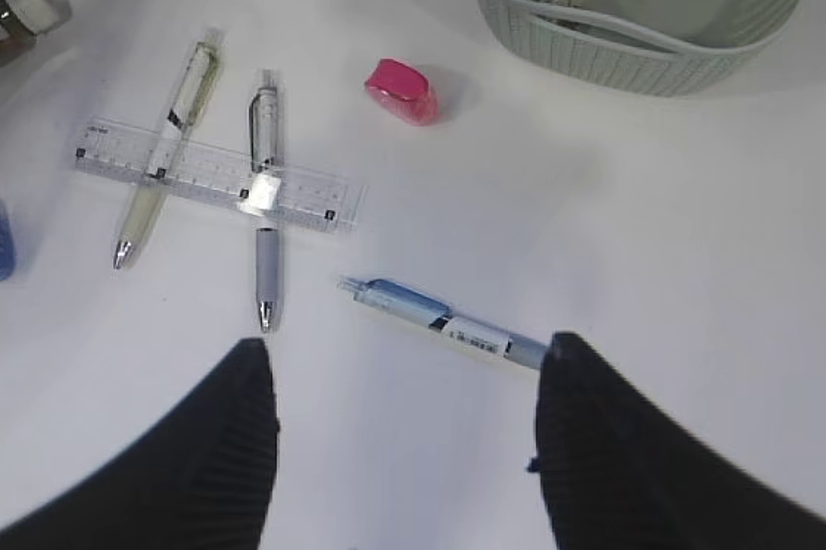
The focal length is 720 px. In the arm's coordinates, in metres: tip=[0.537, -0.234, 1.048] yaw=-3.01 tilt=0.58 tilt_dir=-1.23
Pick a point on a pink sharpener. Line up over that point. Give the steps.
Pink sharpener: pixel (396, 86)
Spot straight below the gripper: (457, 323)
Offset right in the image ≈ -0.029 m
Offset up in the image ≈ 0.123 m
Image right, in the arm's axes = (cos(yaw), sin(yaw)) = (cos(-3.01), sin(-3.01)) = (-0.991, -0.131)
Image up, in the arm's axes = (-sin(yaw), cos(yaw)) = (0.131, -0.991)
Move = offset right × image right + offset up × image up = -0.029 × (-0.991, -0.131) + 0.123 × (0.131, -0.991) = (0.045, -0.118) m
Goal = tip + move = (0.537, -0.234) + (0.045, -0.118) = (0.582, -0.352) m
Distance to move = √(0.045² + (-0.118)²) = 0.126 m
Lined up to begin with (within 0.02 m)? 0.126 ≥ 0.02, so no
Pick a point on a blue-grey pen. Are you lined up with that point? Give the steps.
Blue-grey pen: pixel (383, 294)
Spot straight below the gripper: (457, 323)
Offset right in the image ≈ -0.038 m
Offset up in the image ≈ 0.015 m
Image right, in the arm's axes = (cos(yaw), sin(yaw)) = (cos(-3.01), sin(-3.01)) = (-0.991, -0.131)
Image up, in the arm's axes = (-sin(yaw), cos(yaw)) = (0.131, -0.991)
Move = offset right × image right + offset up × image up = -0.038 × (-0.991, -0.131) + 0.015 × (0.131, -0.991) = (0.040, -0.010) m
Goal = tip + move = (0.537, -0.234) + (0.040, -0.010) = (0.577, -0.244) m
Distance to move = √(0.040² + (-0.010)²) = 0.041 m
Lined up (within 0.02 m)? 0.041 ≥ 0.02, so no
